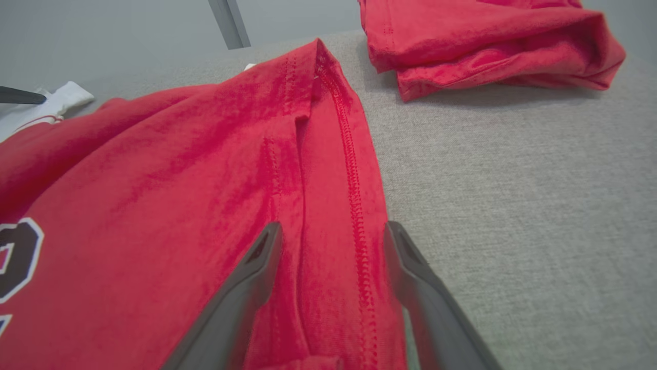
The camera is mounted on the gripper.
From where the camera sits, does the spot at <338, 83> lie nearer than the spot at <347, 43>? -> Yes
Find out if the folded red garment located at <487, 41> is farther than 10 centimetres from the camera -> Yes
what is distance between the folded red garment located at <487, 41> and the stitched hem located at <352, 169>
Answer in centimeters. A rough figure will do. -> About 11 centimetres
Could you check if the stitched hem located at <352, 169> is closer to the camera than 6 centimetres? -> No
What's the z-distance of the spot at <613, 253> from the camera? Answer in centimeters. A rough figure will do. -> About 9 centimetres
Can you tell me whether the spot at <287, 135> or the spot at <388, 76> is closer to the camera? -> The spot at <287, 135>
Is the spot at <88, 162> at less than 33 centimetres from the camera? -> Yes
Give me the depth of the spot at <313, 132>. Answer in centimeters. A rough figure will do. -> About 15 centimetres
